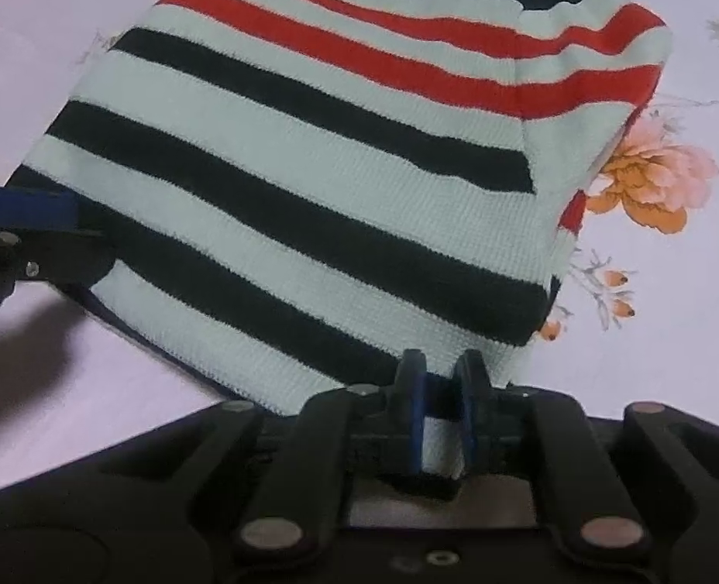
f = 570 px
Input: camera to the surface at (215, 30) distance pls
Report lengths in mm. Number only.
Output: 200
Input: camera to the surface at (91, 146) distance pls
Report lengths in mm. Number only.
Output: 186
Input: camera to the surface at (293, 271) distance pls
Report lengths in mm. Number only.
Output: 162
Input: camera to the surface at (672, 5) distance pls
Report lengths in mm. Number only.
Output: 278
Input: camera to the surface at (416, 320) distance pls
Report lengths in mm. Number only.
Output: 151
